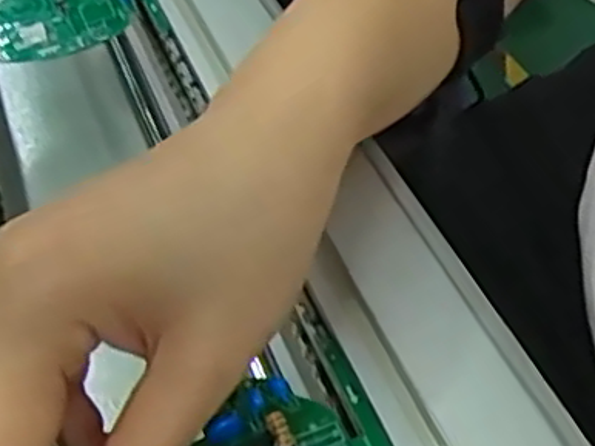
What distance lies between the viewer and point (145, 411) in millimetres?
216

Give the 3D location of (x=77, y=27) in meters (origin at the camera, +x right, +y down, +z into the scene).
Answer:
(-0.100, -0.089, 0.390)

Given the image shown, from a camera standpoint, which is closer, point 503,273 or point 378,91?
point 378,91

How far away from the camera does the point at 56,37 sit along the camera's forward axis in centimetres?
38.1

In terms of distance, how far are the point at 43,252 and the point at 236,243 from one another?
0.045 meters

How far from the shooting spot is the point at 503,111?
1.511ft

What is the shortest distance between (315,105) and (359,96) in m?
0.021

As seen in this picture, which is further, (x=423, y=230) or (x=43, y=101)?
(x=43, y=101)

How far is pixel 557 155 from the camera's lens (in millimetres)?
444

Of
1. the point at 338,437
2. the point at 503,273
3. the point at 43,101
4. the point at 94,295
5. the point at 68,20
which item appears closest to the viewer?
the point at 94,295

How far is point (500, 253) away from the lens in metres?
0.466

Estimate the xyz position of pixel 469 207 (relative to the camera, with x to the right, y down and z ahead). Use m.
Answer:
(0.089, -0.008, 0.452)

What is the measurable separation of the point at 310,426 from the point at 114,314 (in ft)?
0.263

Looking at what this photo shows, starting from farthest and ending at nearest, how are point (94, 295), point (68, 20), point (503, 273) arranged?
1. point (503, 273)
2. point (68, 20)
3. point (94, 295)

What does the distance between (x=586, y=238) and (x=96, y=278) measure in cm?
27.9

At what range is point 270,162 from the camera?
9.14 inches

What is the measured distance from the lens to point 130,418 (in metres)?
0.218

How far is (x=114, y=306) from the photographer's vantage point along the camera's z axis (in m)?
0.201

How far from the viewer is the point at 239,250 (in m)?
0.213

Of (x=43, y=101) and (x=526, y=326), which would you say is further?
(x=43, y=101)

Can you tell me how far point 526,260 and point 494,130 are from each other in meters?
0.076

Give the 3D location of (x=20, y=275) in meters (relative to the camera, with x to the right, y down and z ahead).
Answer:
(-0.062, 0.012, 0.193)

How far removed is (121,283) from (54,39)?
21.4 centimetres
